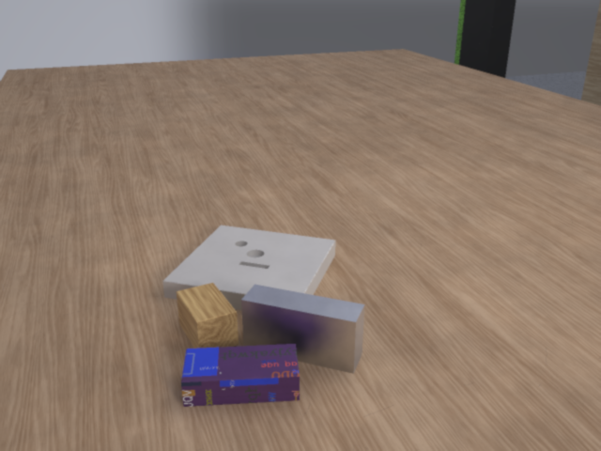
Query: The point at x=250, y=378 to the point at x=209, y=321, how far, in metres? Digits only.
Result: 0.058
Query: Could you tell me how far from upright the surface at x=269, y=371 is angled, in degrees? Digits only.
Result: 89
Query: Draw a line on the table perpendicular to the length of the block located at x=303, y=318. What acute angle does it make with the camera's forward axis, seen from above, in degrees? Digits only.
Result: 20
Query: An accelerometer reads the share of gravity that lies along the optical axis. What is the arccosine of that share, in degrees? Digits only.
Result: 66
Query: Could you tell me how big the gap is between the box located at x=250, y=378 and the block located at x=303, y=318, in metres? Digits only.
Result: 0.007
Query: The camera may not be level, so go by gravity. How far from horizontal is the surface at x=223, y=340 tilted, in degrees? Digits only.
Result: 90
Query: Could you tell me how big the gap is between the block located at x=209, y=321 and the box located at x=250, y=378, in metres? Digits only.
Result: 0.016
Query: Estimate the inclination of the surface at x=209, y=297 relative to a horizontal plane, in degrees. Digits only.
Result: 0
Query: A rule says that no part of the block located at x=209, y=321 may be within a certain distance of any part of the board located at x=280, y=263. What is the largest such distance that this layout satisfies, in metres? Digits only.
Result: 0.011
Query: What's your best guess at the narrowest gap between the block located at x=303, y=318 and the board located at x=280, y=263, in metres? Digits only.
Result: 0.023
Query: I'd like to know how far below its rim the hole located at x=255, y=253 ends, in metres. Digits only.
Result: 0.005
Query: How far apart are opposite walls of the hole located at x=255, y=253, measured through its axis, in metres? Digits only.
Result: 0.015
